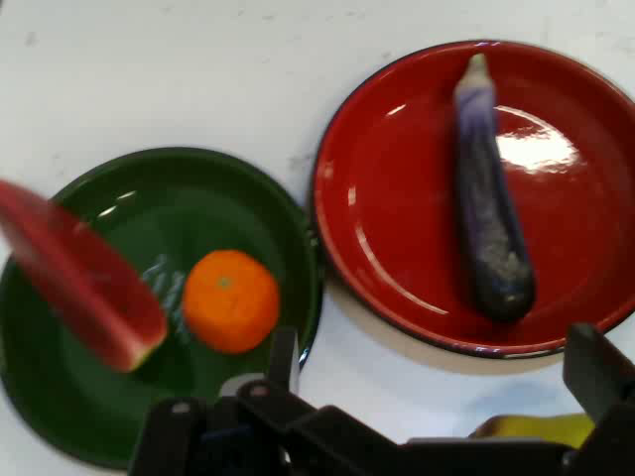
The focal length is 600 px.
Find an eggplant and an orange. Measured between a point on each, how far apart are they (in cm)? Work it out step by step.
Eggplant: at (490, 213), depth ≈ 39.6 cm
Orange: at (230, 300), depth ≈ 37.9 cm
Offset across the image ≈ 17.8 cm
Depth offset = 39.6 − 37.9 = 1.7 cm
Distance = √(offset across the image² + depth offset²) = √(17.8² + 1.7²) = 17.9 cm
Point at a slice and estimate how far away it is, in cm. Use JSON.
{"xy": [85, 278], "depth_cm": 36.8}
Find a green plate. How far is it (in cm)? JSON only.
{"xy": [149, 208], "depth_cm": 45.7}
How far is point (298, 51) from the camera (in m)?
0.512
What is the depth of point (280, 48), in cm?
51.5
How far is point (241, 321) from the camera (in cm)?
37.9
